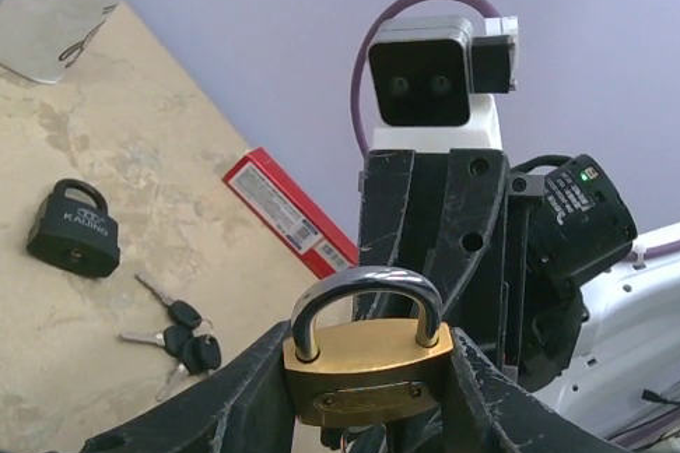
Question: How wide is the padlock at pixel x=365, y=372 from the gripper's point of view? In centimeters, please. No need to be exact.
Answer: about 4 cm

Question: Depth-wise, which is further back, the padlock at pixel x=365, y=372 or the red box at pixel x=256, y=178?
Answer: the red box

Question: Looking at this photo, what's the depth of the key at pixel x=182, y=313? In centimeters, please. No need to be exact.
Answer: about 44 cm

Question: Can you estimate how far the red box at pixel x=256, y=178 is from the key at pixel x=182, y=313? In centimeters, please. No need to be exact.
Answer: about 23 cm

